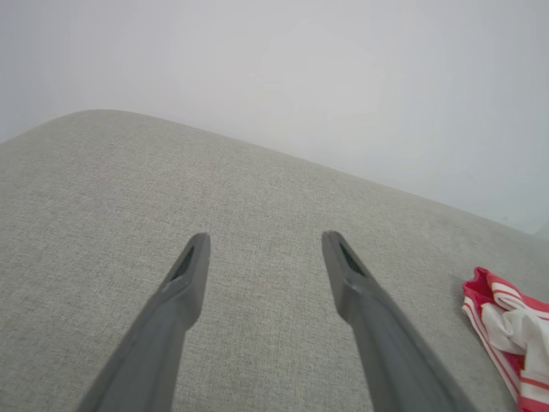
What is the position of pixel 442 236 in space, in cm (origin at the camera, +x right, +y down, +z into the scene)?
(20.8, 3.8, 34.3)

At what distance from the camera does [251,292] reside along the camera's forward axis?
0.206 m

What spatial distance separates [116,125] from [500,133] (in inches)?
28.32

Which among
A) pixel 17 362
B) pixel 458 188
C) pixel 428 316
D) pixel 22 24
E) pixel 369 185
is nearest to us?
pixel 17 362

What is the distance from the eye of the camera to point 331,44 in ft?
1.667

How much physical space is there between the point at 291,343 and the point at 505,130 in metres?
0.662

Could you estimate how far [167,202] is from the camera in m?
0.262

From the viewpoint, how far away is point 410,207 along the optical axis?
1.290ft

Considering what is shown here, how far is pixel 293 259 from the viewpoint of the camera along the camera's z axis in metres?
0.243

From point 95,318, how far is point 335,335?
0.159 metres

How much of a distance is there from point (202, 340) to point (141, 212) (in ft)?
0.419

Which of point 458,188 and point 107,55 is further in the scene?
point 458,188

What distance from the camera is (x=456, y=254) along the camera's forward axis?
31.5 centimetres

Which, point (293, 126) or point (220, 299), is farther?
point (293, 126)

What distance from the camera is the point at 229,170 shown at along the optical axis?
1.123 ft

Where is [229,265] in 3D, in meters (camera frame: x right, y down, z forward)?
(-0.036, 0.047, 0.219)

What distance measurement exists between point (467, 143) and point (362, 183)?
1.127 ft

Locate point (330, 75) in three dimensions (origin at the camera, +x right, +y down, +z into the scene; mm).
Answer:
(107, -247, 537)

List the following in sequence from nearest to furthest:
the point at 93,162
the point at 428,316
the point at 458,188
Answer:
the point at 428,316 → the point at 93,162 → the point at 458,188

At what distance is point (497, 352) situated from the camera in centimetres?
21.6

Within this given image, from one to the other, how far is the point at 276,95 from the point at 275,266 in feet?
1.390

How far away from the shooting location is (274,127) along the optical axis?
0.591 meters
